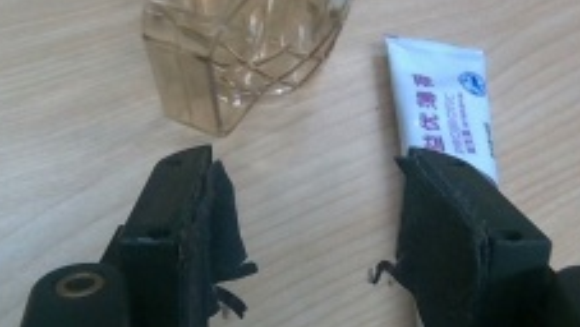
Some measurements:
Operator: Checking: how far is the surface at (x=302, y=223) from my camera right now?
Robot: 21.1 centimetres.
Operator: I need to know which is nearer the camera, the surface at (x=259, y=292) or the surface at (x=182, y=177).
Robot: The surface at (x=182, y=177).
Operator: depth of the surface at (x=484, y=246)
Robot: 7.6 centimetres.
Operator: Which is nearer to the camera, would you say: the surface at (x=152, y=251) or the surface at (x=34, y=60)?
Robot: The surface at (x=152, y=251).
Operator: i need the depth for the surface at (x=162, y=24)
Robot: 14.0 centimetres.
Operator: Please determine how far apart the surface at (x=34, y=60) and the surface at (x=182, y=177) are.
Robot: 16.2 centimetres.
Operator: How far is the surface at (x=259, y=292) away from the surface at (x=162, y=24)?
Robot: 10.2 centimetres.
